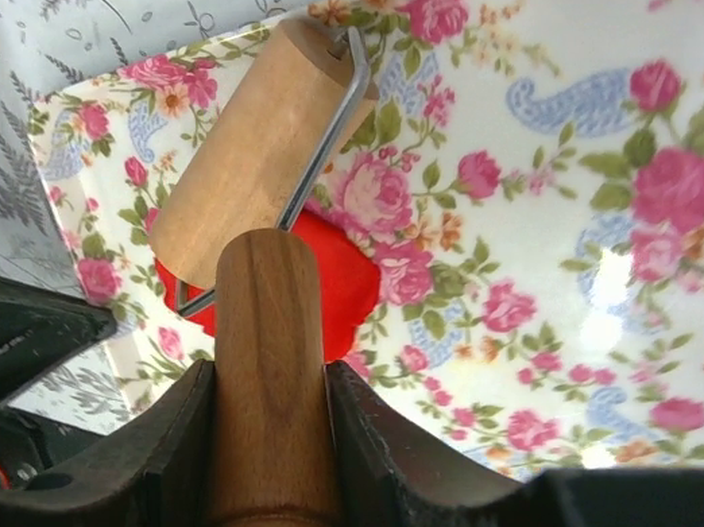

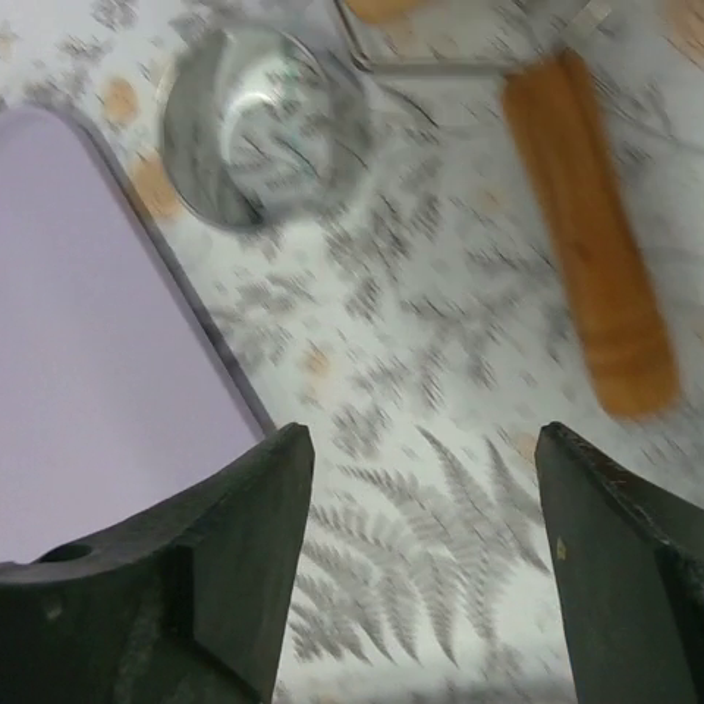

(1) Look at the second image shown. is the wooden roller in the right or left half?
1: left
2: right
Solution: 2
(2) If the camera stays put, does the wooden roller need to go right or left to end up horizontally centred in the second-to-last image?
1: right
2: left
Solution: 1
